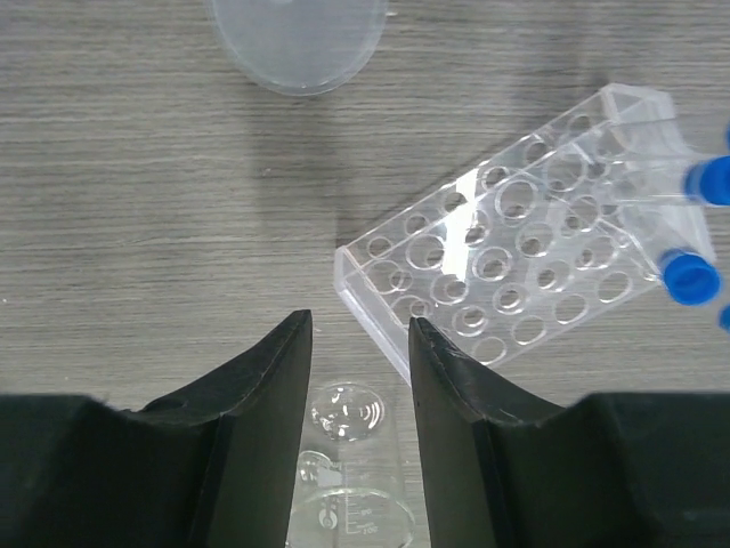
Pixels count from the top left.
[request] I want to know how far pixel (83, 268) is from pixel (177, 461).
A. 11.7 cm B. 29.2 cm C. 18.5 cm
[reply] C. 18.5 cm
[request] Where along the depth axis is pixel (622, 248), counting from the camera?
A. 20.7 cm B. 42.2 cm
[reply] A. 20.7 cm
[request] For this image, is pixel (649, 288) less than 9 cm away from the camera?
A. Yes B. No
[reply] B. No
